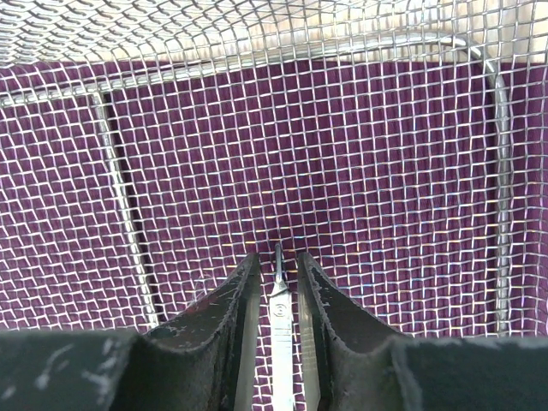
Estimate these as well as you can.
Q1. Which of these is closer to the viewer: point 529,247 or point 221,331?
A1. Closer: point 221,331

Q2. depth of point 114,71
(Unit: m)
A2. Maybe 0.144 m.

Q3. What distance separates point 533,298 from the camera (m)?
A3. Roughly 0.148 m.

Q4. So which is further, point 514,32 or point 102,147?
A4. Point 102,147, by depth.

